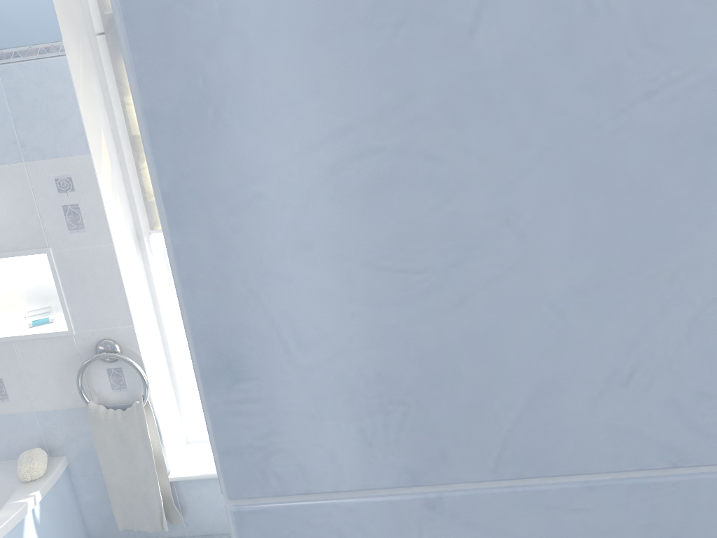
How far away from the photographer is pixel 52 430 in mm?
2581

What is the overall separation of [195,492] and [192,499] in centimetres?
4

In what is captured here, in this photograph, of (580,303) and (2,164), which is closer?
(580,303)

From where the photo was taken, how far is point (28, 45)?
2.11m

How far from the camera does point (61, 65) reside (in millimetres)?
2124

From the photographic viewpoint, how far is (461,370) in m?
0.22

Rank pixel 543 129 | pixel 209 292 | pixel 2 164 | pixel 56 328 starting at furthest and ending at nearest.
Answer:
pixel 56 328
pixel 2 164
pixel 209 292
pixel 543 129

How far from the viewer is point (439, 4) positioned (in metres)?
0.19

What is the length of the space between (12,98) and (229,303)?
235 cm

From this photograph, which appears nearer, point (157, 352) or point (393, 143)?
point (393, 143)

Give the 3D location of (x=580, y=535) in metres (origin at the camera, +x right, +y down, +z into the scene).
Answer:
(0.09, 0.10, 0.24)

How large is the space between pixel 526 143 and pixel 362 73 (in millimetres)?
57

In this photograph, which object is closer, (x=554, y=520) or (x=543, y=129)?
(x=543, y=129)

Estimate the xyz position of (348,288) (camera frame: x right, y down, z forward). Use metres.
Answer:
(0.00, 0.01, 0.22)

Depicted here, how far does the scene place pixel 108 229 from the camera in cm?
230

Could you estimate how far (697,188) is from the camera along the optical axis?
200 millimetres

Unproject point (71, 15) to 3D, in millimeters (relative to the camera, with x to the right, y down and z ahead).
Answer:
(-1005, -885, 2171)

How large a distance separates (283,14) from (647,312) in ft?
0.51

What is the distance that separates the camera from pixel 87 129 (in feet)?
7.22

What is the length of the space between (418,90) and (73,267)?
2.42 m

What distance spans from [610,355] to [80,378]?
2.55 metres

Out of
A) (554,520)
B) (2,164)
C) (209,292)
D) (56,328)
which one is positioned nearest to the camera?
(209,292)

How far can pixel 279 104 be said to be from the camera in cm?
20
